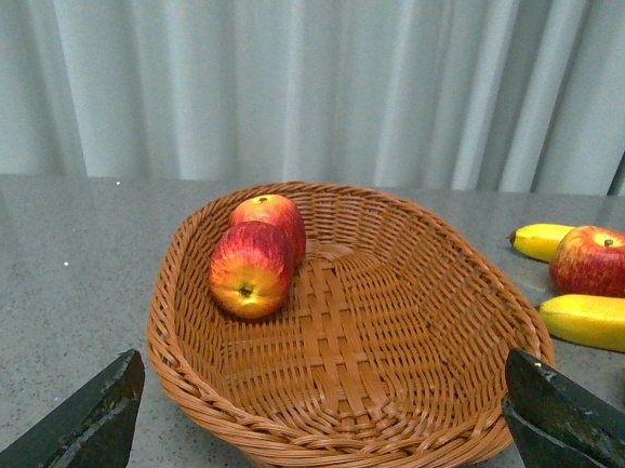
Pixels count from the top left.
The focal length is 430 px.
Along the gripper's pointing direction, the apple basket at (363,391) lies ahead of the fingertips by 122 mm.
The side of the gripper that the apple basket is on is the right.
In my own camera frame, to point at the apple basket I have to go down.
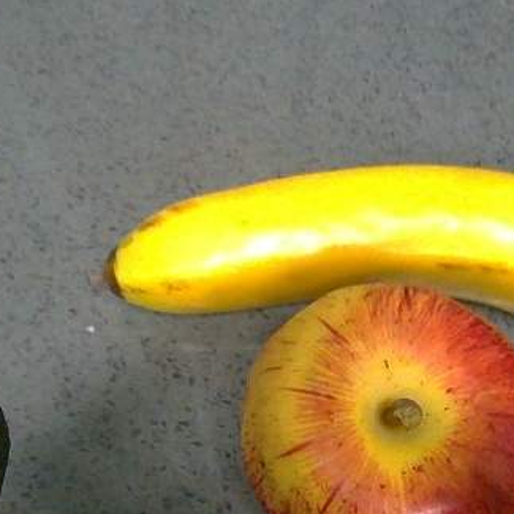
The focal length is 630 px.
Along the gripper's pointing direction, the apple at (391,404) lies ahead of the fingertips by 31 mm.
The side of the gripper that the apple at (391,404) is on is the right.
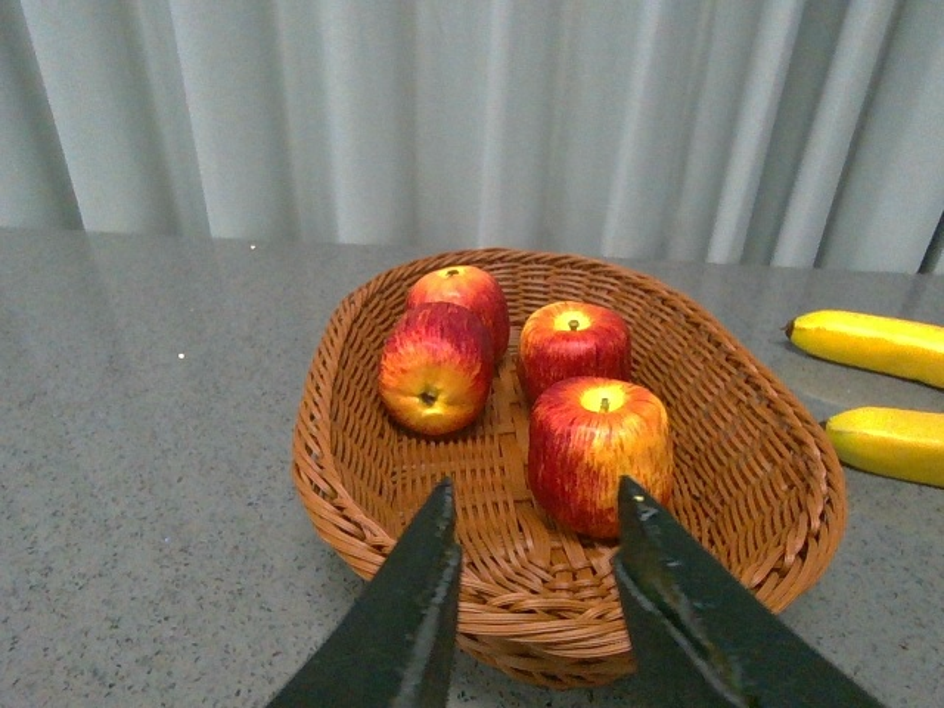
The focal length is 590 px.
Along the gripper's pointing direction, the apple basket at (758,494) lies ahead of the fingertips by 122 mm.
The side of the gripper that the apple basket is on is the right.
